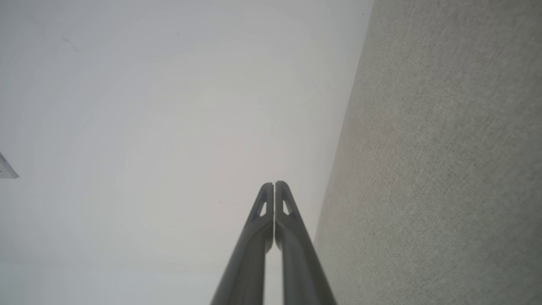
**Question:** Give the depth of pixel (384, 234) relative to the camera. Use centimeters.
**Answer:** 23.1 cm

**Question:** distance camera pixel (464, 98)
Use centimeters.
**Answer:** 14.1 cm

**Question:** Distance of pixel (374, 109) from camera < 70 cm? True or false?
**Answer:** True

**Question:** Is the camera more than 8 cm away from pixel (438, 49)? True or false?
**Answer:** True

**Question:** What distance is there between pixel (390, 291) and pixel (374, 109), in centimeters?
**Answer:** 20.7 cm

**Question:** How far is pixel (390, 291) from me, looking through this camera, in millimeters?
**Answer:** 218 mm

